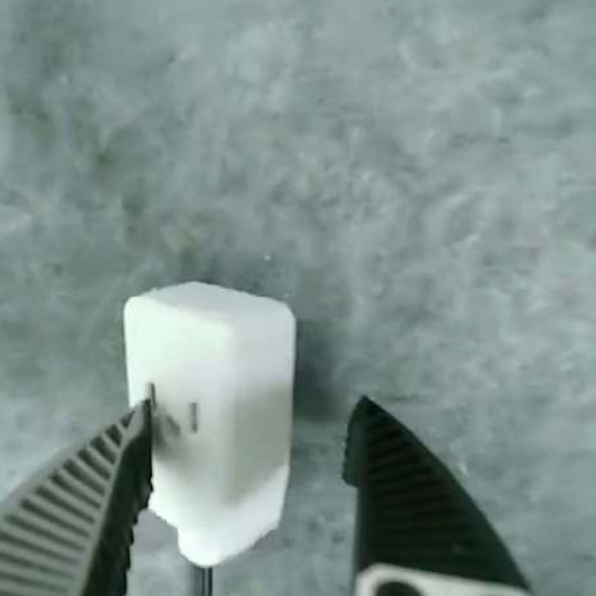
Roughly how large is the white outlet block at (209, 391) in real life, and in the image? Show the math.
Actual span: about 5.6 cm
Opposite edges: (209, 285), (209, 566)
Span in the image = 566 - 285 = 281 px
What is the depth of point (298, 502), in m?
0.136
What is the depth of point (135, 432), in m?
0.111
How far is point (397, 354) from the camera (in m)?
0.123
